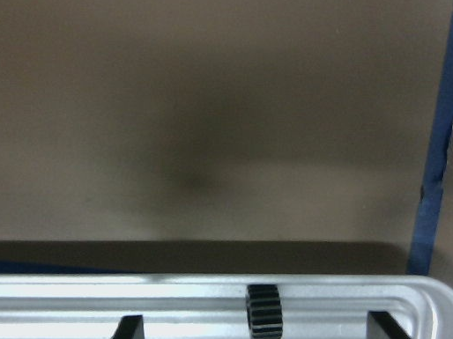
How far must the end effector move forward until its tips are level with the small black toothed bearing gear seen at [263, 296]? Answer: ~0.7 cm
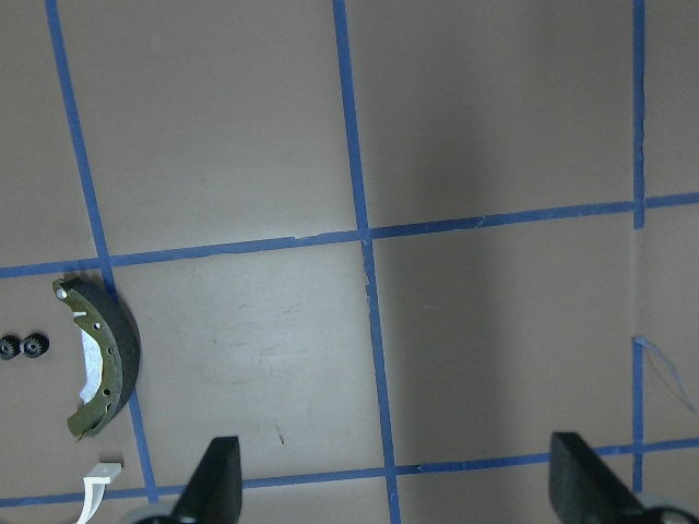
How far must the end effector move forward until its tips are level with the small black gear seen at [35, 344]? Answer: ~30.7 cm
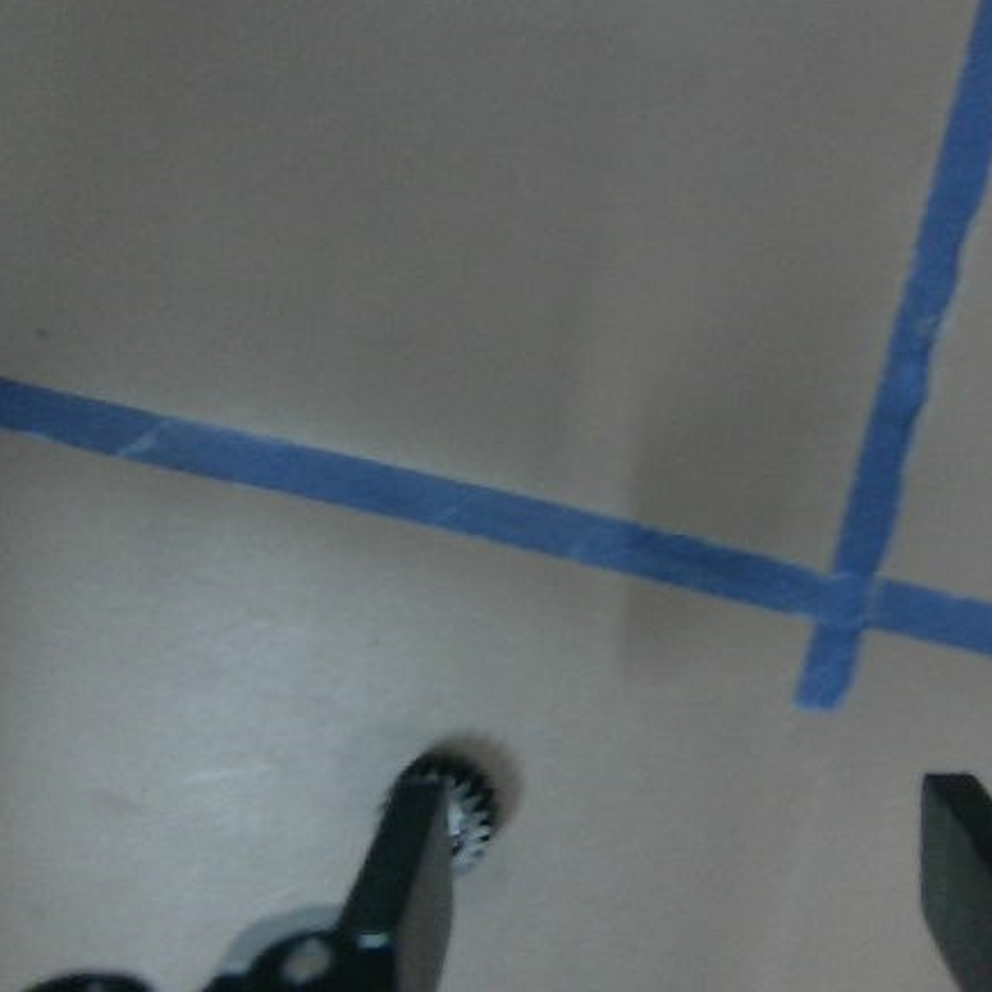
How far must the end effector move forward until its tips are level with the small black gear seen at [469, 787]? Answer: ~6.0 cm
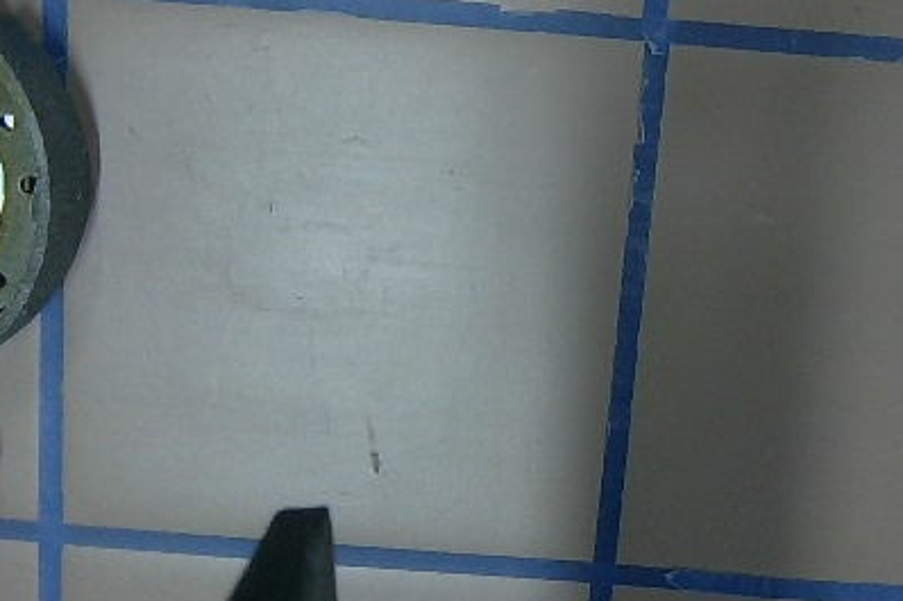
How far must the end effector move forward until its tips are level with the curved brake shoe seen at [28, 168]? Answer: ~25.0 cm
